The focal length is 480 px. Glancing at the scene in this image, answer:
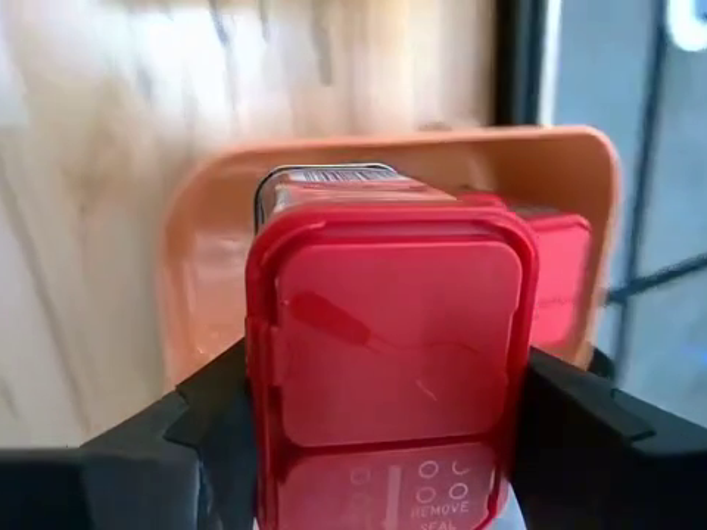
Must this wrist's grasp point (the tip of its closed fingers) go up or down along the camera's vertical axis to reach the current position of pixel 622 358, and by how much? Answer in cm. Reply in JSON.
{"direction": "down", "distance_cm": 36.7}

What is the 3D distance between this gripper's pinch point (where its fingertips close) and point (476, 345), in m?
0.034

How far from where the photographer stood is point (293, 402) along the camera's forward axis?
76mm

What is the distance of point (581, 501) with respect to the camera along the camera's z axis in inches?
2.70

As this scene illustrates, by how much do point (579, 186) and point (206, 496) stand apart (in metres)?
0.214

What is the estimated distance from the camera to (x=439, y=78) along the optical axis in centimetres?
25.9

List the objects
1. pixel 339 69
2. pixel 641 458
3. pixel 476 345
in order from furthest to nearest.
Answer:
pixel 339 69 → pixel 476 345 → pixel 641 458

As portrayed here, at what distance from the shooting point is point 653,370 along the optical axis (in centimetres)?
215.1

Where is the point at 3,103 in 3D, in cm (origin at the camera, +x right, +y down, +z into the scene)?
(-13.8, -6.3, 18.1)

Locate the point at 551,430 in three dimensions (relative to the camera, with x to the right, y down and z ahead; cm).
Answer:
(3.1, 2.6, 7.5)

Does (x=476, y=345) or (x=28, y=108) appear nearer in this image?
(x=476, y=345)

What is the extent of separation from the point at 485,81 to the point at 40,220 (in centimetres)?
23.7

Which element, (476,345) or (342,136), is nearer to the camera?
(476,345)

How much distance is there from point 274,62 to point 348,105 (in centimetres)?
4.3

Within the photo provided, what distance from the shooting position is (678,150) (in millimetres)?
1724

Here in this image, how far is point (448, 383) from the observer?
8.0 centimetres

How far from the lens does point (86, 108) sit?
193 millimetres

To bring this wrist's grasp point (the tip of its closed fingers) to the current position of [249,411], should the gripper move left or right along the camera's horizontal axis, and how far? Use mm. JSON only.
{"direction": "left", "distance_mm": 24}

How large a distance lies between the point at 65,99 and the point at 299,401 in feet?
0.594

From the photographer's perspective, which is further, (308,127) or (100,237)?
(308,127)

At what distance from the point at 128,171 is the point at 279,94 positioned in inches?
3.05

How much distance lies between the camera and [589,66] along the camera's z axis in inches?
55.80

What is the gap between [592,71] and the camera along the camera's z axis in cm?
142.9

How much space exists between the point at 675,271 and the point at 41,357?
227.0 centimetres

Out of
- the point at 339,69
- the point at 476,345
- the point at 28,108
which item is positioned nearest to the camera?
the point at 476,345

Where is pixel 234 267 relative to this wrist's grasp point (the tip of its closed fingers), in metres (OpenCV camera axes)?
(-0.065, -0.018, 0.126)

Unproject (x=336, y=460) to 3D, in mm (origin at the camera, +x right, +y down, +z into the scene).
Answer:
(-3, 33, 80)
